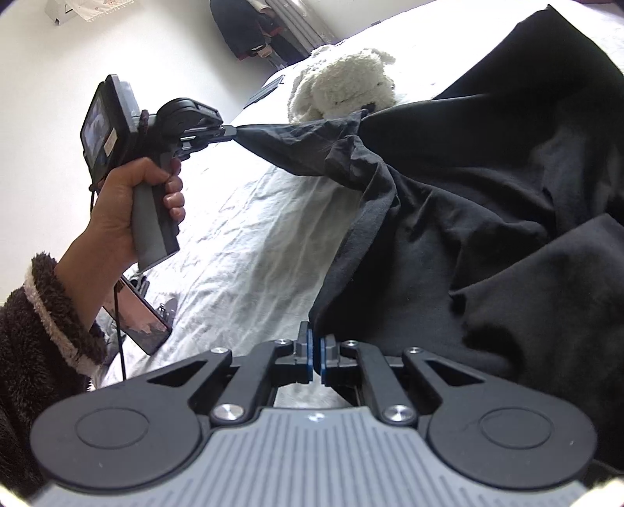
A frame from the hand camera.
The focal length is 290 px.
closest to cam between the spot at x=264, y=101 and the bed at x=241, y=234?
The bed at x=241, y=234
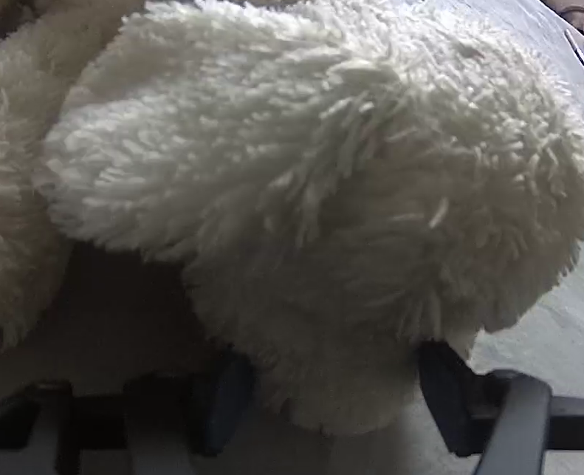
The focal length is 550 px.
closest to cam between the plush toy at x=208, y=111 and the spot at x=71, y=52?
The plush toy at x=208, y=111
